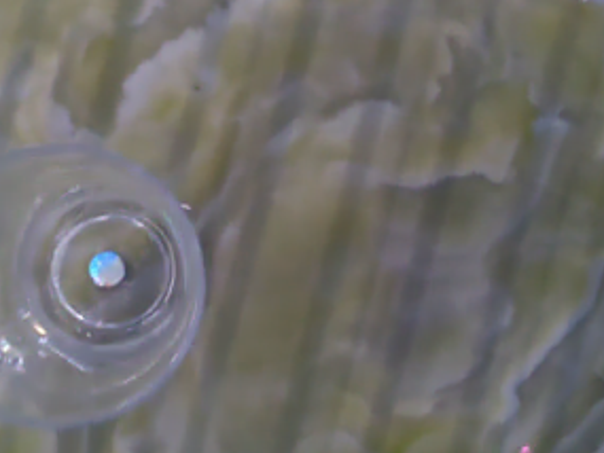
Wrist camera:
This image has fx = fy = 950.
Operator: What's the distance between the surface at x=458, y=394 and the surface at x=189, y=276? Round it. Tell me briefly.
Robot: Roughly 14 cm.
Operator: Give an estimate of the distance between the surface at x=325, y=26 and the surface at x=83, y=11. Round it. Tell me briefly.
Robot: Just about 11 cm.
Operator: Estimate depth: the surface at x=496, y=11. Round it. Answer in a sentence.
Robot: I'd estimate 45 cm.
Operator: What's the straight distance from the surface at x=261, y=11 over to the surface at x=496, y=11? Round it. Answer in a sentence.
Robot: They're about 11 cm apart.
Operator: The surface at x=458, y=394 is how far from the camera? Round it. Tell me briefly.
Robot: Estimated at 45 cm.
